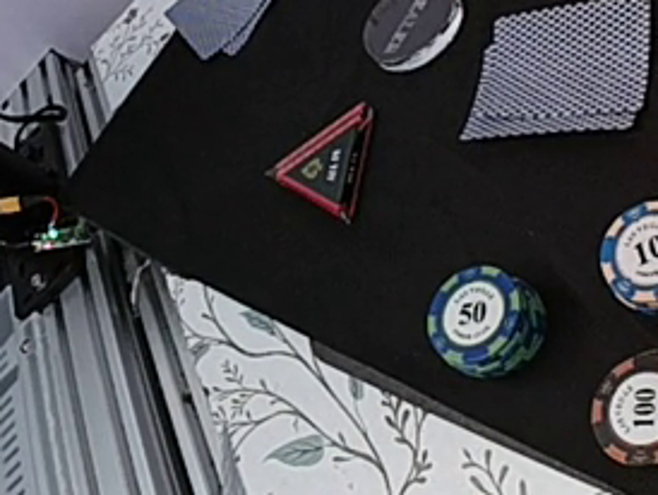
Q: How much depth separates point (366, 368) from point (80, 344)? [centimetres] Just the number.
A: 13.7
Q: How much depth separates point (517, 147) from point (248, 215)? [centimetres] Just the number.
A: 9.2
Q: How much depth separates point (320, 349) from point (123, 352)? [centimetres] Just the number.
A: 8.8
